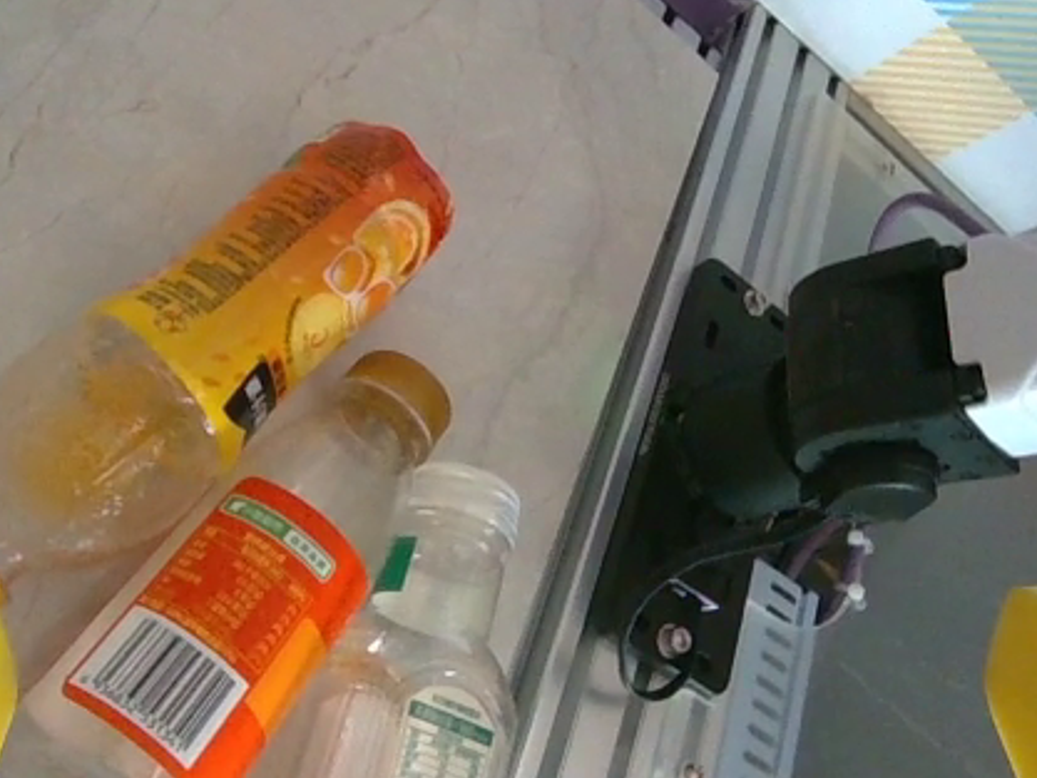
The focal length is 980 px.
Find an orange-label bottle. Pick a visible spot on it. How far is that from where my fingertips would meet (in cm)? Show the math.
Where the fingertips would meet: pixel (498, 643), depth ~ 9.3 cm
Orange-label bottle: pixel (197, 669), depth ~ 24.2 cm
Forward = object depth - fingertip depth = 24.2 - 9.3 = 14.9 cm
Right of the fingertips ~ -7.4 cm
Down from the fingertips ~ 6.3 cm
Straight-line distance = sqrt(forward**2 + right**2 + down**2) = sqrt(14.9**2 + (-7.4)**2 + 6.3**2) = 17.8 cm
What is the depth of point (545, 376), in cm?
41.7
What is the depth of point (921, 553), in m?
0.510
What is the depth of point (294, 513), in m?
0.275
